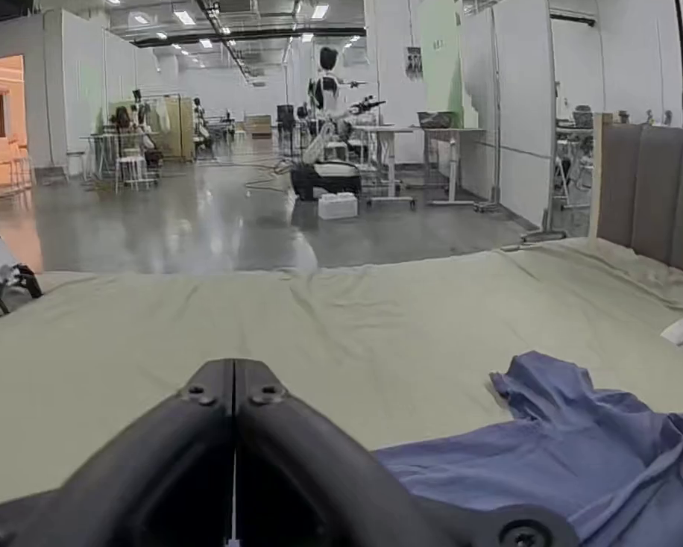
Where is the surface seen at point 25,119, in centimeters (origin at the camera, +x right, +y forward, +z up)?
(-507.4, 516.1, 235.8)

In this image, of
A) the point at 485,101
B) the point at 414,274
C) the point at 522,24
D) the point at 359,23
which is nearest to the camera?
the point at 414,274

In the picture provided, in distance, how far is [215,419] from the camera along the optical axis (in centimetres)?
9.0

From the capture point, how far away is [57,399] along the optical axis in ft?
1.67

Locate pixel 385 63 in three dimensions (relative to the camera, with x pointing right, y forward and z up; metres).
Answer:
(0.729, 5.494, 2.889)

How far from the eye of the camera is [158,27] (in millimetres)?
6104

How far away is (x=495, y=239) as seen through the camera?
2.93 metres

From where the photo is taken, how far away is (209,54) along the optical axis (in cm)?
632.9

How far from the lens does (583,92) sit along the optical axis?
24.993 feet

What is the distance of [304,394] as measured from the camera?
60.3 centimetres

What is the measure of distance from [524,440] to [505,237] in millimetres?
2660

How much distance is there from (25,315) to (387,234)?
263.5 centimetres

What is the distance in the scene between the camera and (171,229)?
332.1cm

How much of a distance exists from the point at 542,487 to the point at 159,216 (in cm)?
393.0

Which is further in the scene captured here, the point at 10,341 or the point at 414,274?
the point at 414,274

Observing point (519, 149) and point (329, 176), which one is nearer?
point (519, 149)

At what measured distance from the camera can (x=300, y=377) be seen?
643 millimetres

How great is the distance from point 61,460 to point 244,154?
6705mm

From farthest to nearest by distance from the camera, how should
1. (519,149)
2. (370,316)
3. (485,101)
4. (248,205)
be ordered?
(248,205), (485,101), (519,149), (370,316)

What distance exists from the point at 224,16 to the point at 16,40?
3.83 m

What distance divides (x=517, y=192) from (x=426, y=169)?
1.65 metres

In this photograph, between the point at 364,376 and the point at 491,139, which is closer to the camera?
the point at 364,376

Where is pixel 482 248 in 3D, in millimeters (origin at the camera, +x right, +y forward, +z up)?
(942, 2761, 135)
